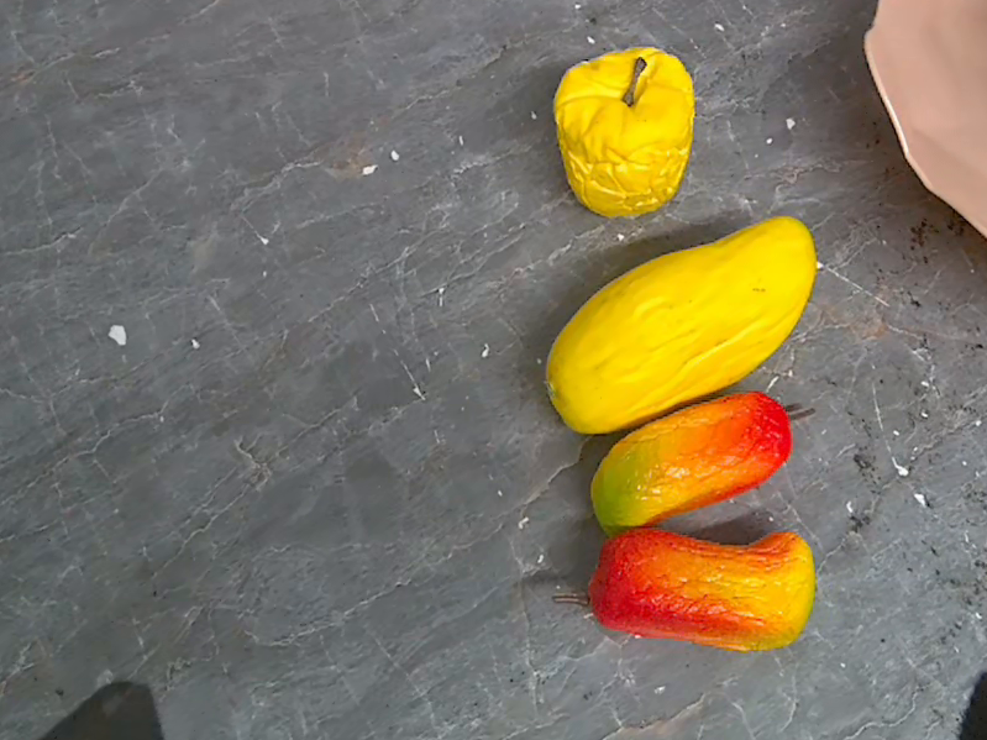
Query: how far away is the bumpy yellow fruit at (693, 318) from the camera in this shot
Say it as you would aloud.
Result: Thirty-three centimetres.
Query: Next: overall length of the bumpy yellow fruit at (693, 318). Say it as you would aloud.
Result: Twelve centimetres.
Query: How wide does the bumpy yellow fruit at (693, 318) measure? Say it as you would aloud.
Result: Six centimetres.
